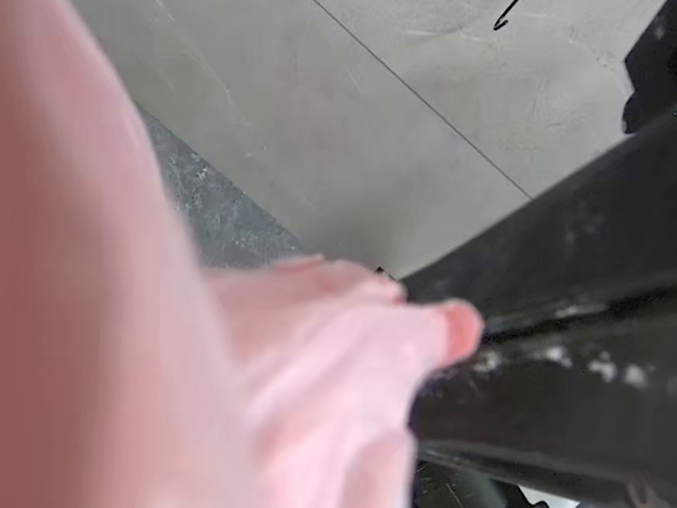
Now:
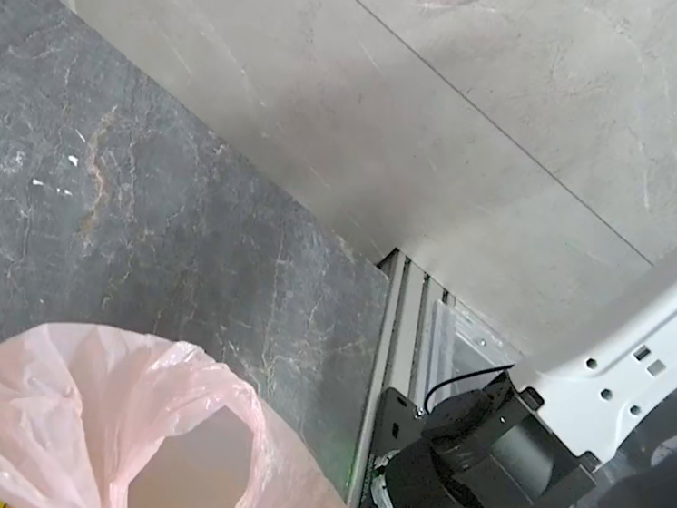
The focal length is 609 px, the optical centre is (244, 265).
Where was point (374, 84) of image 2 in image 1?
[358, 108]
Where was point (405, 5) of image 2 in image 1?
[389, 32]
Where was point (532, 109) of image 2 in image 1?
[515, 137]
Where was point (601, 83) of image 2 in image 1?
[583, 114]
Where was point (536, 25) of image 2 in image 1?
[520, 56]
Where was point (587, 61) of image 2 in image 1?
[570, 92]
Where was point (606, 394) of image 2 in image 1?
moved
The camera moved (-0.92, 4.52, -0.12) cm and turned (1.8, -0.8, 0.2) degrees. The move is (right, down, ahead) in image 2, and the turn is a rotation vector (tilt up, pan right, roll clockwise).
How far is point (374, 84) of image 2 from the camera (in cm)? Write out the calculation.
Same point in image 1: (358, 108)
Lens distortion: small, but non-square pixels can throw off triangulation
Estimated depth ≈ 65.0 cm
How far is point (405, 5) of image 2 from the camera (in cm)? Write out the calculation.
Same point in image 1: (389, 32)
Lens distortion: small, but non-square pixels can throw off triangulation
Estimated depth ≈ 60.3 cm
